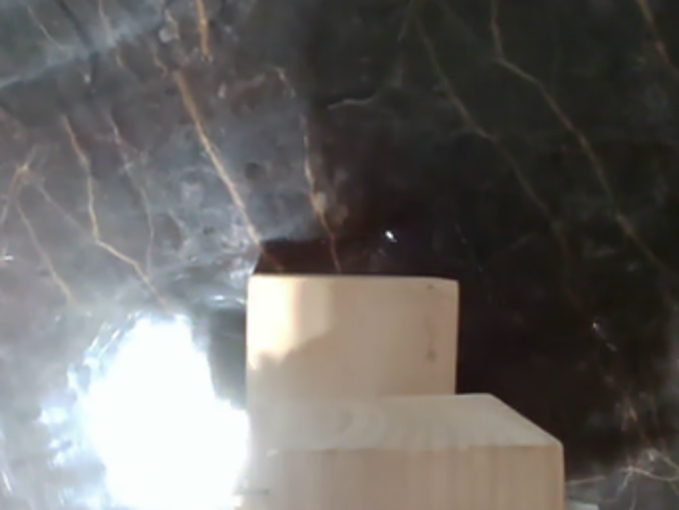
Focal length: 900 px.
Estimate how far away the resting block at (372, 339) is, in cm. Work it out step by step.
Real size ≈ 5.8 cm
Opposite edges: (247, 339), (457, 339)
Apparent size = 457 − 247 = 210 px
Distance from the camera = focal length × real size / apparent size = 900 × 5.8 / 210 = 24.9 cm
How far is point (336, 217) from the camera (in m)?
0.30
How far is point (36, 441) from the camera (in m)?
0.31
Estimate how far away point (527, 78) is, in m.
0.30
